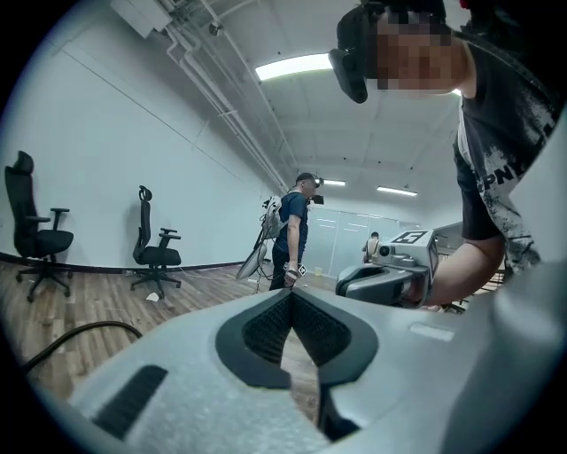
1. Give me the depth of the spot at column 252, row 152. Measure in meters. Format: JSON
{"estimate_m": 2.75}
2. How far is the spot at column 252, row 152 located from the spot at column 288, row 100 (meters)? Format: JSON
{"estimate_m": 1.38}
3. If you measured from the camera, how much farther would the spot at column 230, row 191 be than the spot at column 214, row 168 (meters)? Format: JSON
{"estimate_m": 0.55}
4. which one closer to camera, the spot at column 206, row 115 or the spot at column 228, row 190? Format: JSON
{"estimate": "spot at column 206, row 115"}
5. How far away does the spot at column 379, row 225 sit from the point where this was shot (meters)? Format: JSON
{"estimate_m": 4.17}
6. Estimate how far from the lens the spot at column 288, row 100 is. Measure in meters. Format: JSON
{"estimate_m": 2.25}
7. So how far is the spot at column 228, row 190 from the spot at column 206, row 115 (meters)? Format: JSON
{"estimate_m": 1.56}
